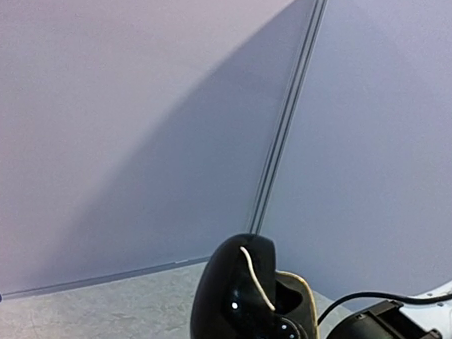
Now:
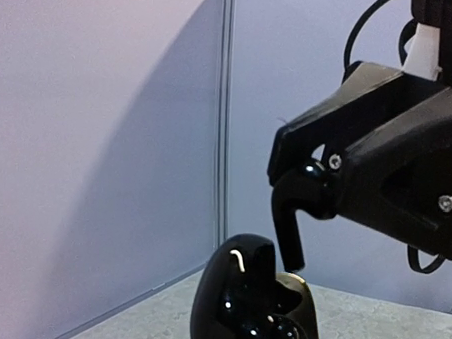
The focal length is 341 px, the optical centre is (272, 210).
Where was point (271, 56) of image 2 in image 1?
[348, 70]
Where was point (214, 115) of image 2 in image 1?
[279, 112]
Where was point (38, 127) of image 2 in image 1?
[112, 75]
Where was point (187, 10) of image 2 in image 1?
[279, 4]
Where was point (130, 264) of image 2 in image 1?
[161, 232]
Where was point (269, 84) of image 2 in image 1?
[340, 97]
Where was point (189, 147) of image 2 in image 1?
[248, 136]
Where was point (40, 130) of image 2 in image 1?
[113, 79]
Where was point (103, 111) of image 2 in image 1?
[177, 78]
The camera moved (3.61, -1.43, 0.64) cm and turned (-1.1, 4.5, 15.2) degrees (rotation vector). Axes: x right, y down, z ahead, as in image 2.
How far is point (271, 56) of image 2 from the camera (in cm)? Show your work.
Match in image 1: (348, 70)
Lens distortion: too large to triangulate
Estimated depth ≈ 89.6 cm
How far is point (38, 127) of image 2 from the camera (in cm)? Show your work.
Match in image 1: (112, 75)
Lens distortion: too large to triangulate
Estimated depth ≈ 51.0 cm
